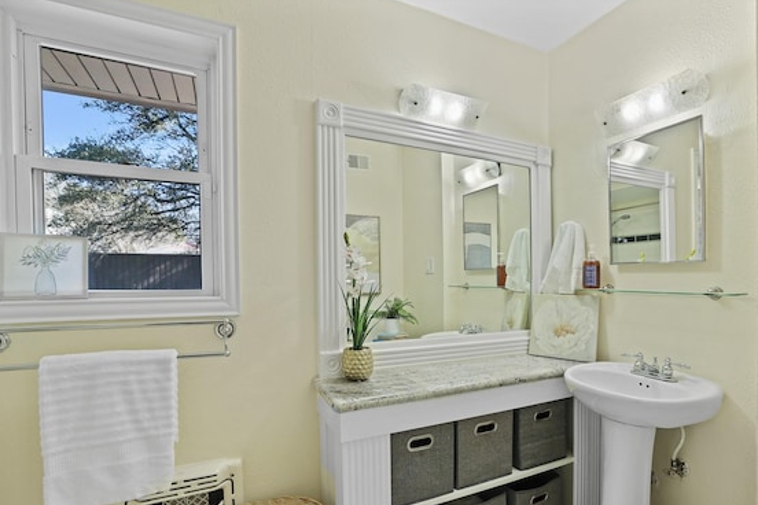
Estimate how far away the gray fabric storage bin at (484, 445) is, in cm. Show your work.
Opposite edges: (511, 411), (457, 488)
Actual span: about 37.2 cm
Span in the image = sqrt((511 - 457)^2 + (488 - 411)^2) = 94 px
Focal length: about 390 px
Distance = focal length * actual span / span in the image = 390 * 37.2 / 94 = 154.3 cm
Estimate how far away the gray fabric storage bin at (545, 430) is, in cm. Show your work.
Opposite edges: (540, 404), (540, 465)
Actual span: about 26.3 cm
Span in the image = 465 - 404 = 61 px
Distance = focal length * actual span / span in the image = 390 * 26.3 / 61 = 168.1 cm
